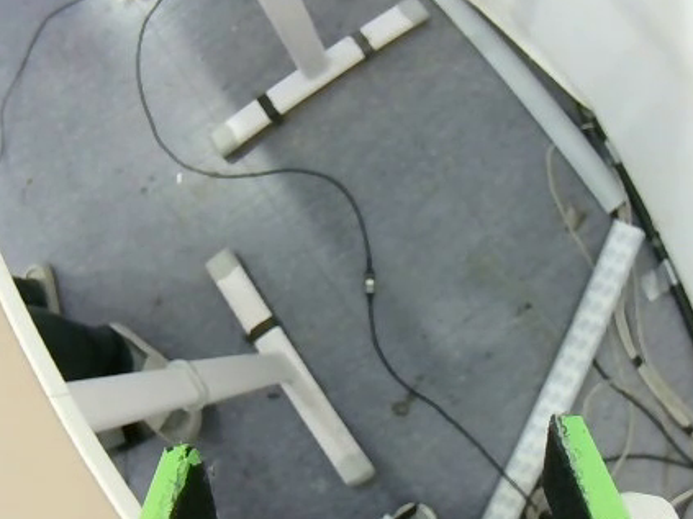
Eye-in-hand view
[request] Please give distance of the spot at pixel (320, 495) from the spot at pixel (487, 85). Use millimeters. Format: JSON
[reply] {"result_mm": 900}
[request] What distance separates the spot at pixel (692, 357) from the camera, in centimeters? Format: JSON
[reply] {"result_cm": 98}
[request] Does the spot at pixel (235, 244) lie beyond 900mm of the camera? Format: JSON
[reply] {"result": true}
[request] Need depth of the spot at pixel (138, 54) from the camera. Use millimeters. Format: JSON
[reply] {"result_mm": 1363}
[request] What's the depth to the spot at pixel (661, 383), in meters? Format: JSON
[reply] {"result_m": 0.99}
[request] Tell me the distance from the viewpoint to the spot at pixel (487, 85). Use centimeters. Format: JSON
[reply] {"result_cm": 117}
